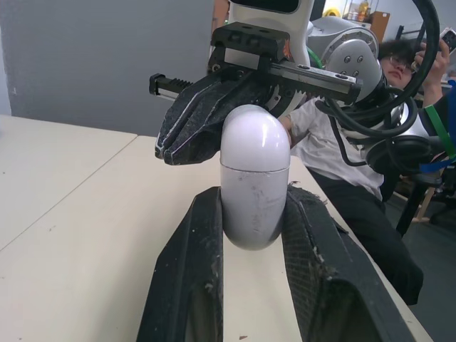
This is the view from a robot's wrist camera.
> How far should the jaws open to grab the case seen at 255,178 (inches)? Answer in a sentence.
The width across the case seen at 255,178 works out to 0.8in.
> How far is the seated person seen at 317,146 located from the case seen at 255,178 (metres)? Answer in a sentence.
A straight line from the seated person seen at 317,146 to the case seen at 255,178 would be 0.983m long.
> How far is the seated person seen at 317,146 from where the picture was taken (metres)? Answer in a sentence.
Looking through the camera, the seated person seen at 317,146 is about 1.006m away.
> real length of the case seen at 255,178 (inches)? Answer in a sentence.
End to end, the case seen at 255,178 spans about 1.7in.
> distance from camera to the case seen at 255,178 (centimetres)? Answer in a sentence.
In this image, the depth of the case seen at 255,178 is roughly 7.8cm.
